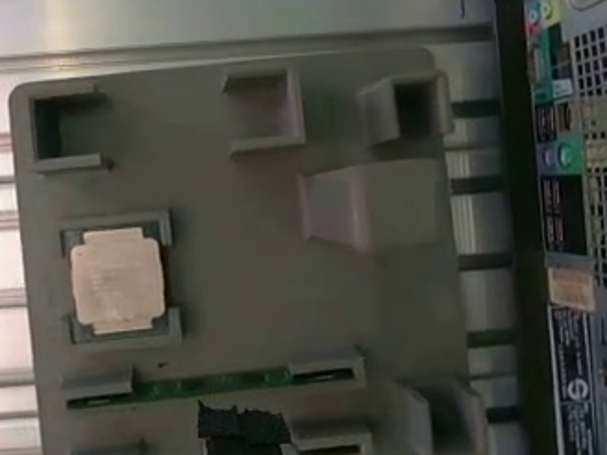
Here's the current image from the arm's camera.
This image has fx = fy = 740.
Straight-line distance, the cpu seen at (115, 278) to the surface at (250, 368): eight centimetres.
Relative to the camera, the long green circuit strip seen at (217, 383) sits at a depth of thirty-seven centimetres.
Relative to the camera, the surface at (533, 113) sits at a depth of thirty-eight centimetres.
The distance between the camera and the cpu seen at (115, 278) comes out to thirty-five centimetres.
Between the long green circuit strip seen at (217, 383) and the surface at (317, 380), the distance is five centimetres.
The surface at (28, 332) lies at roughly thirty-six centimetres from the camera.
